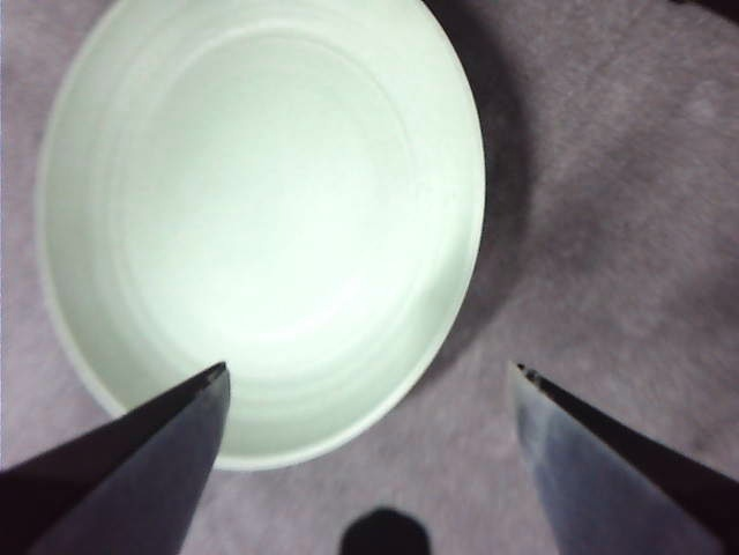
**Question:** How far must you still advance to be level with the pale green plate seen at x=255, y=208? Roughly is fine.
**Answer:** 11 cm.

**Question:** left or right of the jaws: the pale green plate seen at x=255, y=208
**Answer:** Left.

